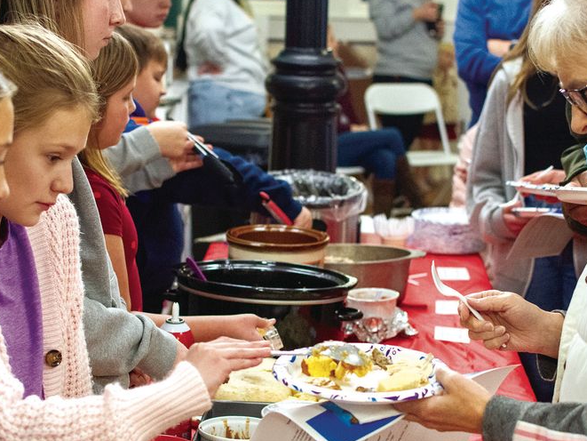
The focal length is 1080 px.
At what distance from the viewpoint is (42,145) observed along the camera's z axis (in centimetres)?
149

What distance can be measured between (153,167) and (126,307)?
86 centimetres

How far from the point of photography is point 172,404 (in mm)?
1364

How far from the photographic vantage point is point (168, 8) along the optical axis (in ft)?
14.2

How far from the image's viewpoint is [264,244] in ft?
9.72

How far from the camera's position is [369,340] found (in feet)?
9.25

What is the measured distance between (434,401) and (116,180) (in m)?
1.03

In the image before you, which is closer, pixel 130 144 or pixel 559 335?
pixel 559 335

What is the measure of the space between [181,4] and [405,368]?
28.4 ft

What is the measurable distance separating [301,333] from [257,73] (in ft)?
17.8

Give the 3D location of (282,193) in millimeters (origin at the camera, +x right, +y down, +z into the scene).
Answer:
(-34, -85, 3404)

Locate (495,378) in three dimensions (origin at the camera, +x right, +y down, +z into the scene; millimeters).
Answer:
(296, 231, 1570)

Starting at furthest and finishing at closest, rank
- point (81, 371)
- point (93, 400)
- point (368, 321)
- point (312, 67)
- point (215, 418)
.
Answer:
point (312, 67)
point (368, 321)
point (215, 418)
point (81, 371)
point (93, 400)

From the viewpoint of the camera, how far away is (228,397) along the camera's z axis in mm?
2318

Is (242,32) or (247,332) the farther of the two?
(242,32)

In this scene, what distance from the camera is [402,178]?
324 inches

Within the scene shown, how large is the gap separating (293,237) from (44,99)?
5.62 feet

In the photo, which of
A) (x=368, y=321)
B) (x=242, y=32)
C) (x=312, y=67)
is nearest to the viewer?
(x=368, y=321)

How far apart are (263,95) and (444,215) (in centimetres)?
392

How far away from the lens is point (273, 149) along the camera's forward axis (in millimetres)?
4710

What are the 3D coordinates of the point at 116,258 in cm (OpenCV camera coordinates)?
(-38, 8, 233)

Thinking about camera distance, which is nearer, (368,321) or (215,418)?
(215,418)

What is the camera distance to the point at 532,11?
3.62 m
